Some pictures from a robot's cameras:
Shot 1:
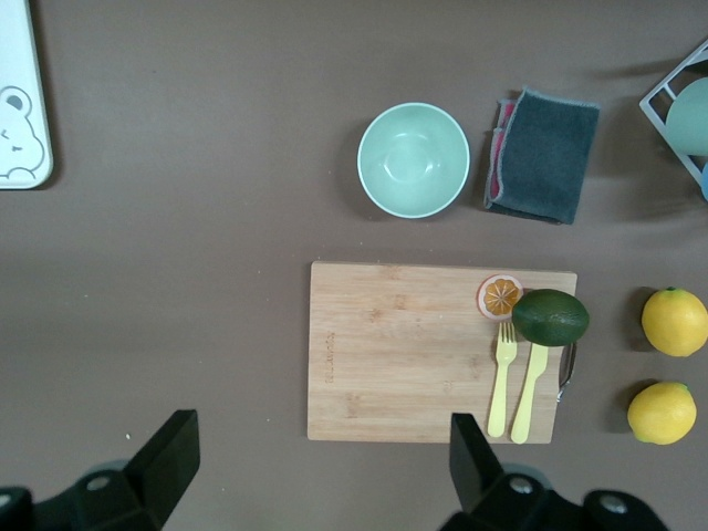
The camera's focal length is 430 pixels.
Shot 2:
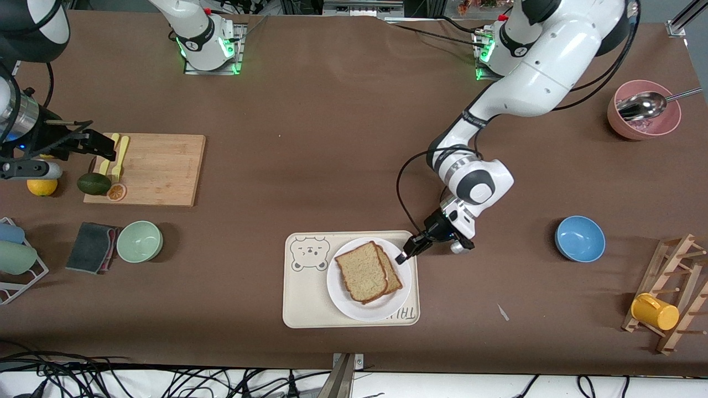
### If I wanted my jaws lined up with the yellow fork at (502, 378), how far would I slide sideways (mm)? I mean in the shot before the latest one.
right: 202 mm

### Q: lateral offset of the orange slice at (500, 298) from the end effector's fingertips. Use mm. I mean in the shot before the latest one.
right: 191 mm

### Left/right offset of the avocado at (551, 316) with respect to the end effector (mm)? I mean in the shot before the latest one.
right: 231 mm

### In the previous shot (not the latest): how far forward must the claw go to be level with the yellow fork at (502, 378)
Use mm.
about 369 mm

